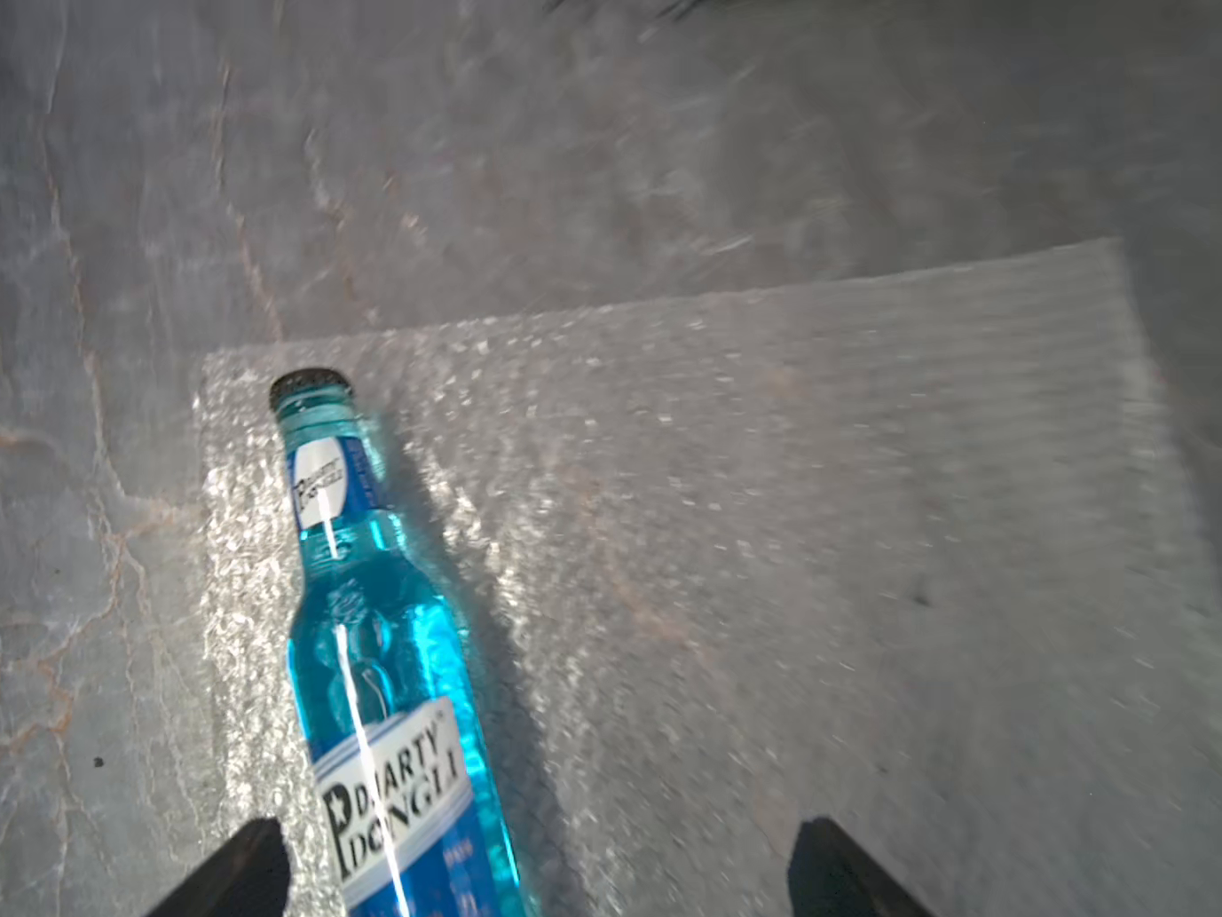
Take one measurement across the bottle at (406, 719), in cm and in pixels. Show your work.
True span ≈ 4.8 cm
Edges: (309, 743), (474, 704)
Apparent span = √((474 - 309)² + (743 - 704)²) = 170 px
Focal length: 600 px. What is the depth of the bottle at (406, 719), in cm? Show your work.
Distance = focal length · true span / apparent span = 600 · 4.8 / 170 = 16.9 cm
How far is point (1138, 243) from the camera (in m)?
0.28
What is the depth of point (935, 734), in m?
0.24
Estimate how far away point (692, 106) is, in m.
0.27
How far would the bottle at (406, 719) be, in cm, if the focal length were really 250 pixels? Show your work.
Distance = focal length · true span / apparent span = 250 · 4.8 / 170 = 7.1 cm
